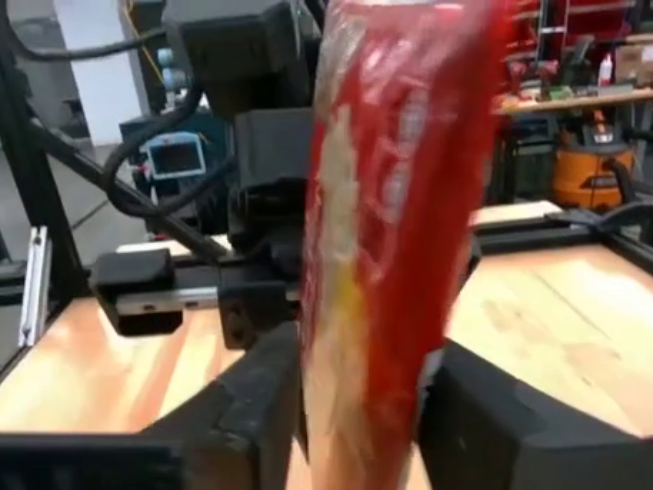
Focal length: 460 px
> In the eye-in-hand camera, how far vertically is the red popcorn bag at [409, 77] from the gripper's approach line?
up: 5.7 cm
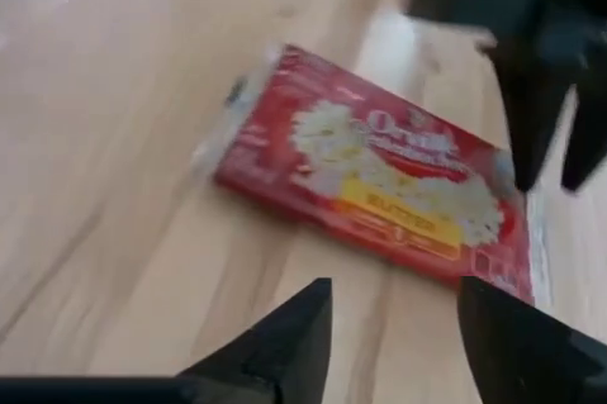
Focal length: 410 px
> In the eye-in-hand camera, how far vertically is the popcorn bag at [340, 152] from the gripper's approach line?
up: 1.9 cm
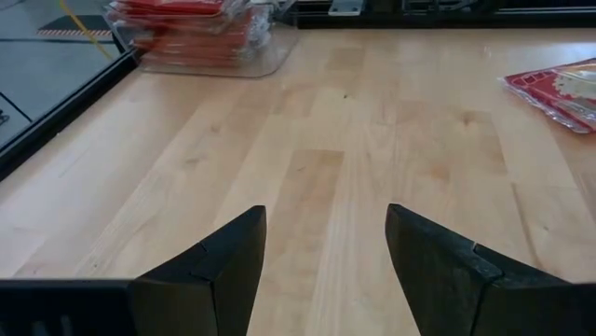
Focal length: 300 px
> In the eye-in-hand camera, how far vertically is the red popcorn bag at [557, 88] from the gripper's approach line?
up: 3.1 cm
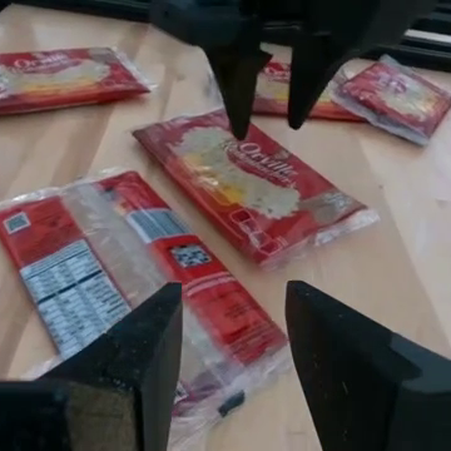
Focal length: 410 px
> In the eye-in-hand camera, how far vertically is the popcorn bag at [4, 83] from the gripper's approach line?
up: 5.0 cm
